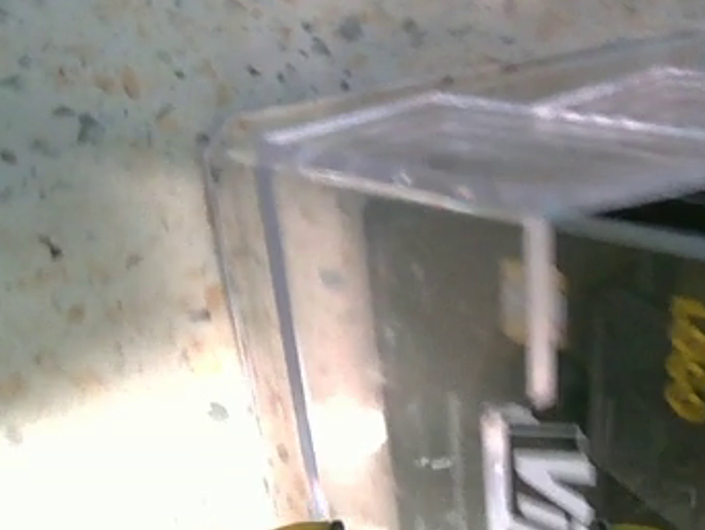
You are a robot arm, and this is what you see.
Operator: What's the front-to-back distance from the surface at (664, 217) to the surface at (367, 452), relative to the camera in mm? Digits only.
Robot: 50
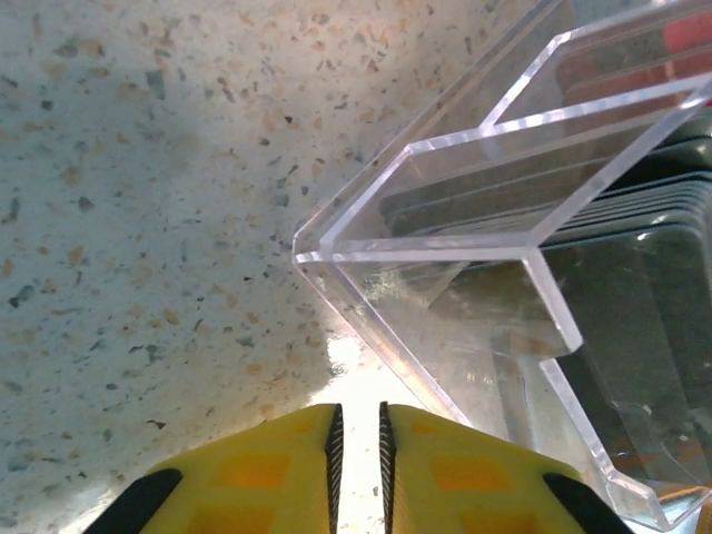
Operator: What's the front-to-back distance from the surface at (11, 223) to the surface at (343, 269), relative to the camera in mm? Digits only.
Robot: 21
